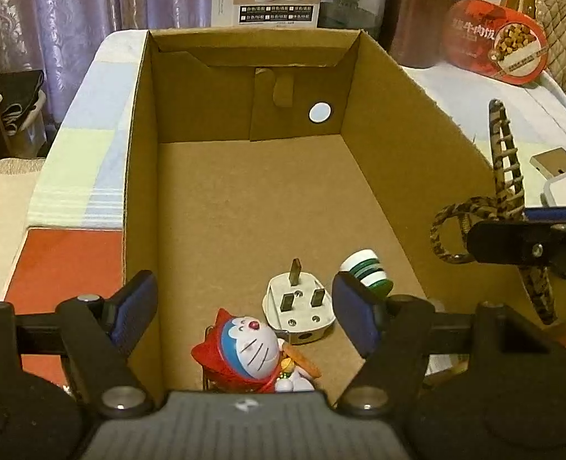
- Verify: the white plug seen at 300,307 has smaller depth from the camera than the red food tin seen at 499,38. Return a boolean.
- True
- Give me the range from the camera to the copper canister seen at 421,5.
- ~55.0 centimeters.
- Estimate the distance from the camera to the clip seen at 505,164.
- ~17.4 centimeters.
- Check whether point 315,57 lies at a greater depth than point 539,111. Return a boolean.
- False
- What's the camera depth reading for point 313,301?
- ~28.0 centimeters.
- In this picture, how far from the camera is point 506,154?
- ~16.7 centimeters.
- If you measured straight from the copper canister seen at 421,5 to the white plug seen at 300,307 with a ruler, what would you get?
- ~51.9 centimeters.
- From the camera's point of view, is point 352,312 more than 20 centimeters away? Return a boolean.
- False
